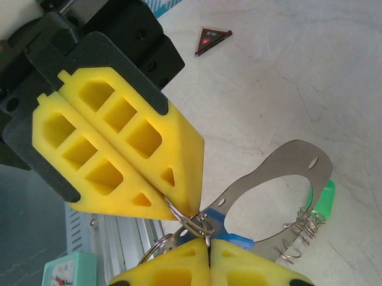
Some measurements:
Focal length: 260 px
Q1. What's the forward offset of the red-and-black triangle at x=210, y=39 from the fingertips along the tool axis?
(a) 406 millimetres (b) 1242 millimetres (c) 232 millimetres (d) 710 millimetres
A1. (a) 406 millimetres

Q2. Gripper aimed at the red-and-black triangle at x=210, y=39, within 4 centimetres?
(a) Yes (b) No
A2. (b) No

